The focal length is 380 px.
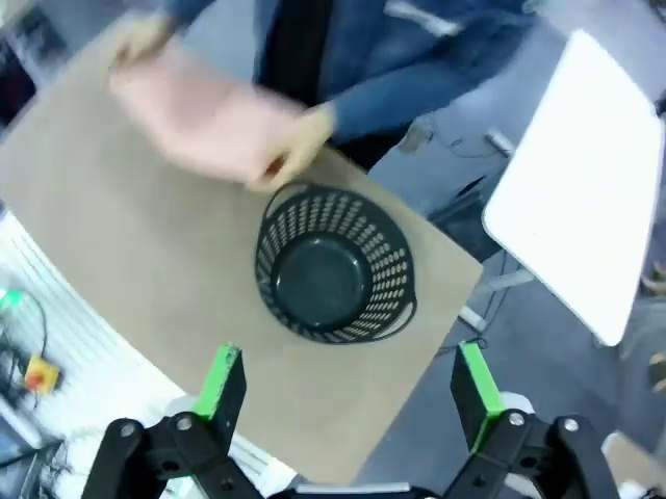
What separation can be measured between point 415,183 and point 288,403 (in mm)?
1432

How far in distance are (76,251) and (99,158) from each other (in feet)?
0.720

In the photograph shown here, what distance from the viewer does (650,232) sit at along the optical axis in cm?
212.1

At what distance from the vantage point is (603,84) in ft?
3.624

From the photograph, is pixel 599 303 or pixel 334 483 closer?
pixel 334 483

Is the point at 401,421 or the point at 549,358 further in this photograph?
the point at 549,358

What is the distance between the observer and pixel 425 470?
5.086 feet

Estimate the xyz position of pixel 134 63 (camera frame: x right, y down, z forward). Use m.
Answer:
(-0.381, -0.368, 0.579)

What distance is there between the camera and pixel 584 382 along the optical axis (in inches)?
69.52

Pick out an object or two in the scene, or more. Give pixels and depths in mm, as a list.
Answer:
- towel [203,119]: 641 mm

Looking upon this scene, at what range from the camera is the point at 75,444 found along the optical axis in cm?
71.1

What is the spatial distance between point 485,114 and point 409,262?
186.0cm

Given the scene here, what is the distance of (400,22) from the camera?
49.0cm

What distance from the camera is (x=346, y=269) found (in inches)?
30.20

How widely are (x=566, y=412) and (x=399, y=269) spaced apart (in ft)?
6.007

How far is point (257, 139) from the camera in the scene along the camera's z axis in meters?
0.613

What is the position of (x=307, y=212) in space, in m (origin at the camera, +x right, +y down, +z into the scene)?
(-0.046, -0.076, 0.646)

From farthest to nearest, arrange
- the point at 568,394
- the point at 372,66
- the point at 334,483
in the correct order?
the point at 568,394 → the point at 334,483 → the point at 372,66
